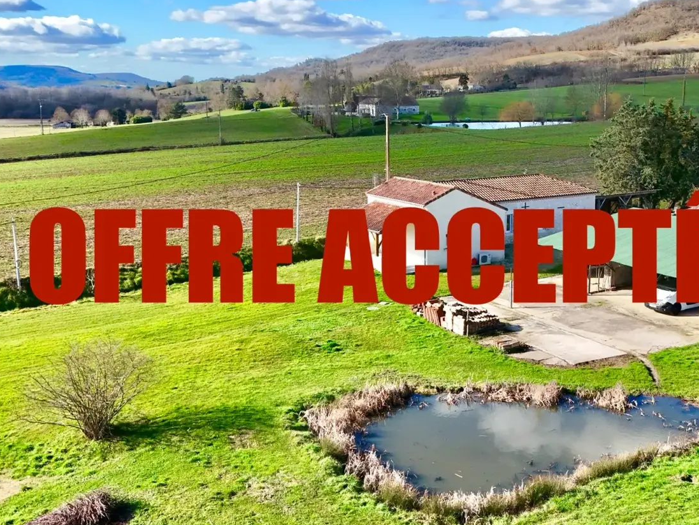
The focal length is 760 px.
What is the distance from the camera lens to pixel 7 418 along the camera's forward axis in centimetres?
1998

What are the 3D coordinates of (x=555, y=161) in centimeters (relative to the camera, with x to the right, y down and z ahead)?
(1822, -896, 6550)

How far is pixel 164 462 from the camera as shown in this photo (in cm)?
1696

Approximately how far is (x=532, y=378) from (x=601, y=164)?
2468 cm

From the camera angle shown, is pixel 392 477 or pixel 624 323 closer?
pixel 392 477

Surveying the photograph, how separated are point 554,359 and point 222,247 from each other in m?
19.2

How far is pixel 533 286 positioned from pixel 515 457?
538 inches

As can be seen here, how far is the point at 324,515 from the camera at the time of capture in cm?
1434

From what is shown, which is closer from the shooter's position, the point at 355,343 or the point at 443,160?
the point at 355,343

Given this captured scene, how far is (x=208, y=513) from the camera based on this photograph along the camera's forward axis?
47.6 ft

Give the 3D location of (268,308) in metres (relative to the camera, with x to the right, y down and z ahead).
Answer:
(-3.04, 1.74, 29.39)

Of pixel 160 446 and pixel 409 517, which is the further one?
pixel 160 446

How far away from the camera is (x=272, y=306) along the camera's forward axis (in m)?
29.6

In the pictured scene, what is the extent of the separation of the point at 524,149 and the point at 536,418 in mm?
56724

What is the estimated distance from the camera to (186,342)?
25698mm

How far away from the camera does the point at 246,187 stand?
185 ft

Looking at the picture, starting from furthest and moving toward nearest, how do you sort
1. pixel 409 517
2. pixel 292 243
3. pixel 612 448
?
pixel 292 243 → pixel 612 448 → pixel 409 517

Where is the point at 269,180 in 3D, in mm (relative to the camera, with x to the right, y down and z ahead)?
(-6101, -6412, 59577)

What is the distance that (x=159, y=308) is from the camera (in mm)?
30505

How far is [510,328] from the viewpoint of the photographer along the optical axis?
25.4 m

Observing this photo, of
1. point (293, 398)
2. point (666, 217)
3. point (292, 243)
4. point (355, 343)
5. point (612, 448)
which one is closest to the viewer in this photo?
point (612, 448)

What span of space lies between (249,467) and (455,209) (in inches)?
769

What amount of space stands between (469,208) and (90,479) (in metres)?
21.5
